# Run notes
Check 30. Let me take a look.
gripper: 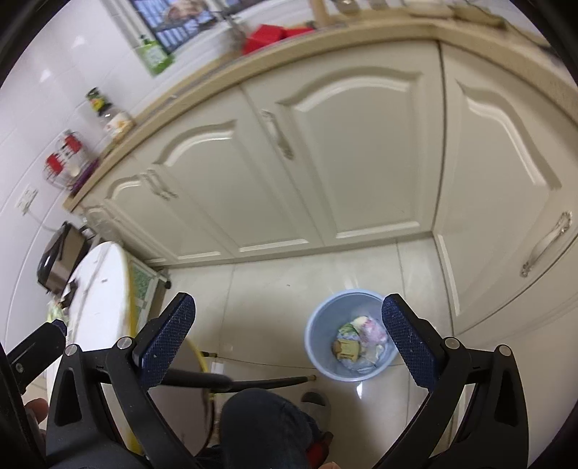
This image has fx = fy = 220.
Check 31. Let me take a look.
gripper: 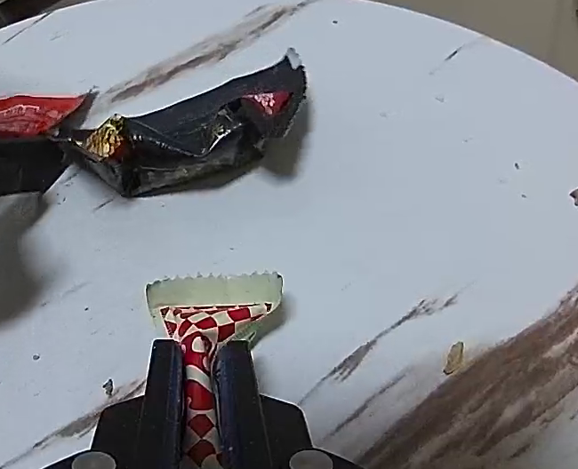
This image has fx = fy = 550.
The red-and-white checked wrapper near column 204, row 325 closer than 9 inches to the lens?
yes
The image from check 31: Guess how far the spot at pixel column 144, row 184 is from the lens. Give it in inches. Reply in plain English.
The depth is 6.4 inches.
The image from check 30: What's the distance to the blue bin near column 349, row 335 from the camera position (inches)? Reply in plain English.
26.7 inches.
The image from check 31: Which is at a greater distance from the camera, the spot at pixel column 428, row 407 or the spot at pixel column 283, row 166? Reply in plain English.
The spot at pixel column 283, row 166 is further away.
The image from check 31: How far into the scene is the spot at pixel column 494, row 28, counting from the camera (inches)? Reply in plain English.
Roughly 23.0 inches.
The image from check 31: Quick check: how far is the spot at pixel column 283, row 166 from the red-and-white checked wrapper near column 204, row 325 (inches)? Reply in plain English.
I'd say 2.3 inches.
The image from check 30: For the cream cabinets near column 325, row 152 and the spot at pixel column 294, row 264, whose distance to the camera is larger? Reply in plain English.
It would be the spot at pixel column 294, row 264.
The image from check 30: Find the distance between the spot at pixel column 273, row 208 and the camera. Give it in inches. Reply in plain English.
28.1 inches.
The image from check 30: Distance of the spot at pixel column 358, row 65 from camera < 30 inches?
yes
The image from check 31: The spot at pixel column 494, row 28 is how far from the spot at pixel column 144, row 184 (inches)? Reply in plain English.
It's about 22.1 inches.
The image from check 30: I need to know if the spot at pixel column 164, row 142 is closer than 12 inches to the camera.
no
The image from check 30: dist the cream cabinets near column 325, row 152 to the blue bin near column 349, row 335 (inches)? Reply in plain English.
Straight line: 23.0 inches.
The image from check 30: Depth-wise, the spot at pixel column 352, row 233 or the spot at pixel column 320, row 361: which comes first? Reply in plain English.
It looks like the spot at pixel column 320, row 361 is nearer.
